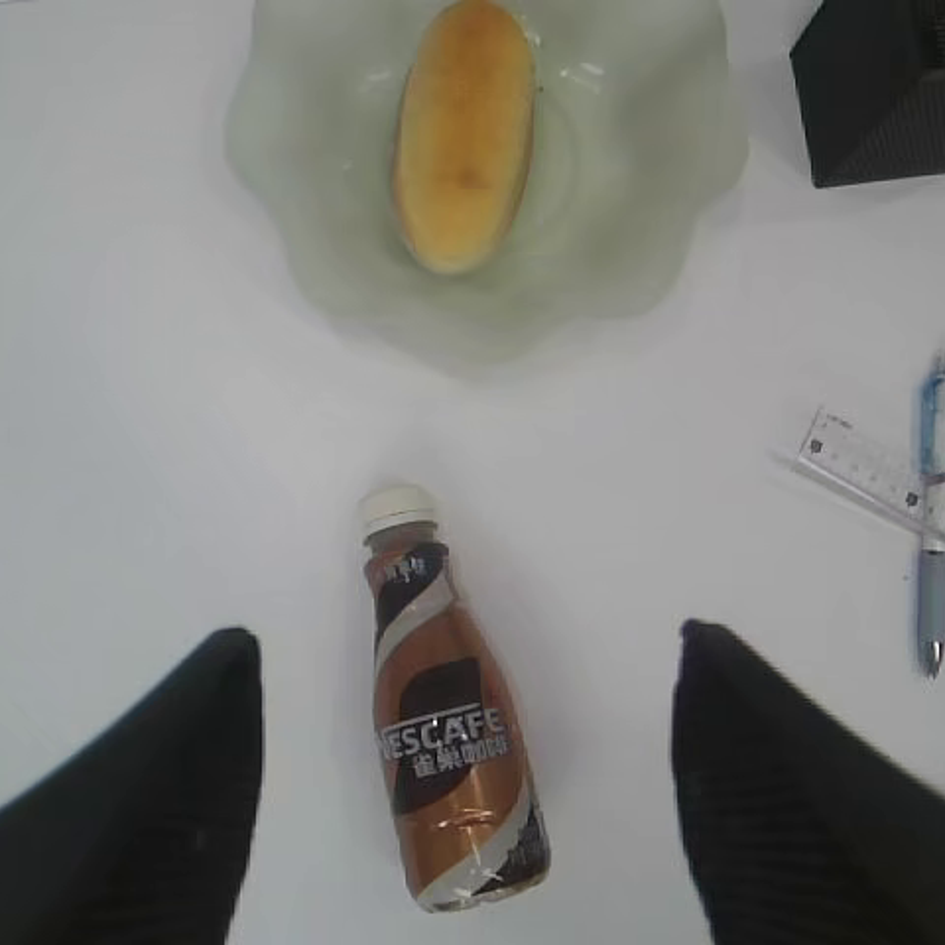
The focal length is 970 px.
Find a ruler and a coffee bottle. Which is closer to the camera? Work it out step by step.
Ruler: pixel (942, 512), depth ≈ 43.7 cm
Coffee bottle: pixel (449, 749), depth ≈ 36.9 cm
Comparison: 36.9 < 43.7
Closer: coffee bottle
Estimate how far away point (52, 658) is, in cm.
42.8
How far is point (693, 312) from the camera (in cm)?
45.8
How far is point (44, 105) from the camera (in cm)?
46.5
